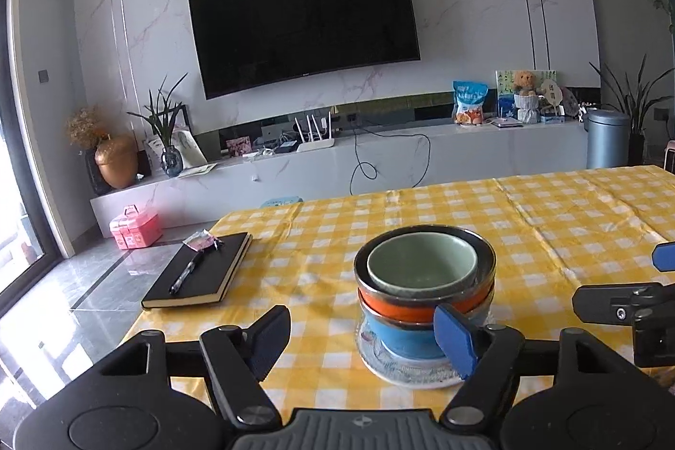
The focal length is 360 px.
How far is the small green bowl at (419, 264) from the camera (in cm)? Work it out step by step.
Real size ≈ 9.8 cm
Edges: (367, 264), (477, 264)
Size in the image = 477 - 367 = 110 px
Distance = focal length · real size / size in the image = 360 · 9.8 / 110 = 32.1 cm
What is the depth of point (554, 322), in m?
0.35
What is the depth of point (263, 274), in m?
0.55
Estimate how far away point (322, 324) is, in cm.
41.8
